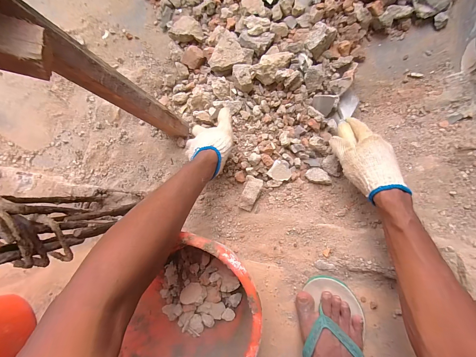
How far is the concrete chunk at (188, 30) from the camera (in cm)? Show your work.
Opposite edges: (168, 32), (203, 32)
Actual size ≈ 9.1 cm
Size in pixels = 203 − 168 = 35 px
Focal length ≈ 240 px
Depth = focal length × actual size ÷ size in pixels = 240 × 9.1 ÷ 35 = 62.4 cm
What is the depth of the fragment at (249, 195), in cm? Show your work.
Opposite edges: (256, 178), (244, 210)
Actual size ≈ 7.1 cm
Size in pixels = √((256 − 244)² + (210 − 178)²) = 34 px
Depth = focal length × actual size ÷ size in pixels = 240 × 7.1 ÷ 34 = 50.1 cm
